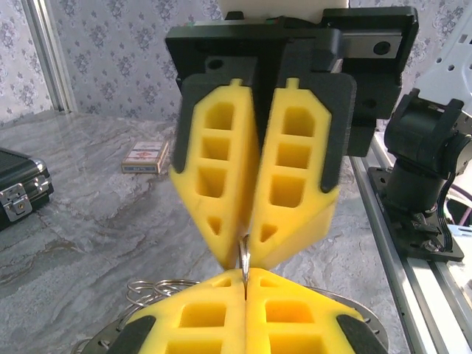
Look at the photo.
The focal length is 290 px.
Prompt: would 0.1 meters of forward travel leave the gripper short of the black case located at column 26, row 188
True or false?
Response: True

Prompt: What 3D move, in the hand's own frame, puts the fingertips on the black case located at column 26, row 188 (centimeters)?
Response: Left 25.7 centimeters, down 8.7 centimeters, forward 23.0 centimeters

